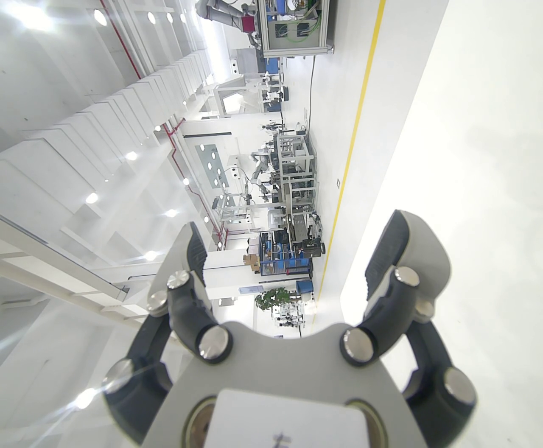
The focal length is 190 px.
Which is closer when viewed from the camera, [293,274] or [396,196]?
[396,196]

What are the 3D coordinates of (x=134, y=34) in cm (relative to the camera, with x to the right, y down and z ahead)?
(-339.1, -386.2, 416.1)

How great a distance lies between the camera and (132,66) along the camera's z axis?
4523 mm

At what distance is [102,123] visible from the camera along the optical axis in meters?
3.34

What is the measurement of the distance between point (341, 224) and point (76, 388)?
6647 mm

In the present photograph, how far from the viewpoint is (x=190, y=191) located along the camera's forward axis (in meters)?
7.13

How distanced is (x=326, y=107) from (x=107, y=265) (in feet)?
19.68

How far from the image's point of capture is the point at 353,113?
206.6cm

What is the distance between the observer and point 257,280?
575.5cm

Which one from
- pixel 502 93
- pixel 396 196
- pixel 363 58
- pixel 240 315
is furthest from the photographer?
pixel 240 315

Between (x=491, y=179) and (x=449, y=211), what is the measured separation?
61 mm

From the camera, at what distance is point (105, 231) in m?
3.94

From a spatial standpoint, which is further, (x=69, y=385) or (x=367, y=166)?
(x=69, y=385)

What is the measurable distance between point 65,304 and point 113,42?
5.65m

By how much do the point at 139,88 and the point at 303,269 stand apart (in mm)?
5961

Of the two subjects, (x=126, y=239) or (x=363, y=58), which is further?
(x=126, y=239)

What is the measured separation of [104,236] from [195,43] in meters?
6.27

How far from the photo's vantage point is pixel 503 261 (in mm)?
190

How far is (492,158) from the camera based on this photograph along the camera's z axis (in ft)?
0.63

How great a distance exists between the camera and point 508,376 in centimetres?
19.2

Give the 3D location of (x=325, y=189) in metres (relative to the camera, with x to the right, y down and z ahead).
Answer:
(0.706, -0.368, 3.555)

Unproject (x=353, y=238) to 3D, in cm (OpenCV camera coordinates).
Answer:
(84.0, 36.7, 241.3)

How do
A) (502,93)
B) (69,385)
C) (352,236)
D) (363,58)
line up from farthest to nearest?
(69,385) → (352,236) → (363,58) → (502,93)
